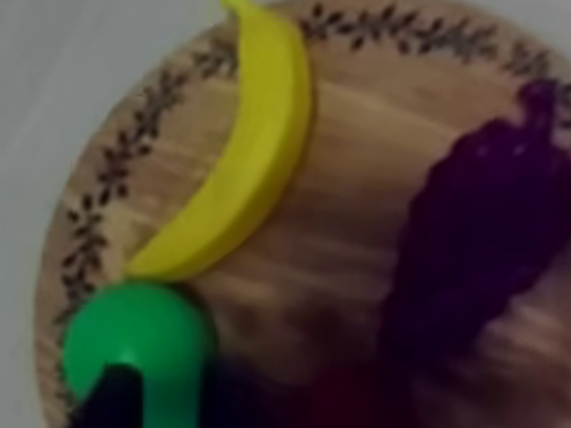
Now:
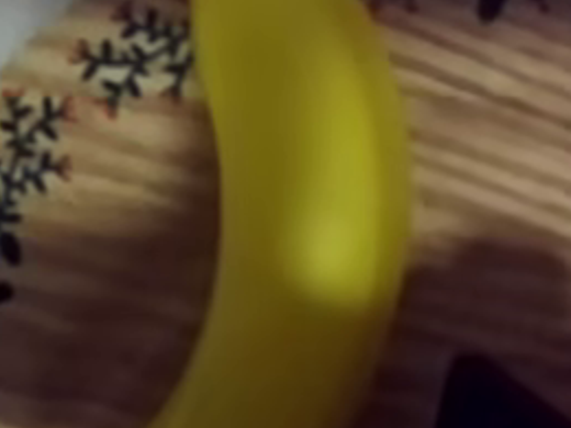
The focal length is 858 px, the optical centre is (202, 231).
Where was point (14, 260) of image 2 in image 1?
[154, 136]
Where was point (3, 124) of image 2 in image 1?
[160, 81]
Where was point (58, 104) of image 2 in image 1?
[183, 75]
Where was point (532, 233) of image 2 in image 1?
[369, 135]
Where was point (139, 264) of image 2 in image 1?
[207, 141]
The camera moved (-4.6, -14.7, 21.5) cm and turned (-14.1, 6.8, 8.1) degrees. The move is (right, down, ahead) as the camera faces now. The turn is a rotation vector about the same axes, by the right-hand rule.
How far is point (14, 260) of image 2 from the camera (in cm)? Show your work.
Same point in image 1: (154, 136)
Lens distortion: small
With the camera's turn undone = (154, 136) rotated by (14.1, -6.8, -8.1) degrees = (15, -75)
Shift in y = -75 − 260 = -335 px
Pixels from centre = -75 − 231 = -306 px
Depth = (focal length × move down − pixels from centre × move ahead) ÷ shift = (858 × (-14.7) − (-306) × 21.5) ÷ (-335) = (-12612.6 − (-6579)) ÷ (-335) = -6033.6 ÷ (-335) = 18.0 cm
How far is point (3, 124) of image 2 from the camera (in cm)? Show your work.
Same point in image 1: (160, 81)
Lens distortion: small
With the camera's turn undone = (160, 81) rotated by (14.1, -6.8, -8.1) degrees = (11, -139)
Shift in y = -139 − 124 = -263 px
Pixels from centre = -139 − 231 = -370 px
Depth = (focal length × move down − pixels from centre × move ahead) ÷ shift = (858 × (-14.7) − (-370) × 21.5) ÷ (-263) = (-12612.6 − (-7955)) ÷ (-263) = -4657.6 ÷ (-263) = 17.7 cm
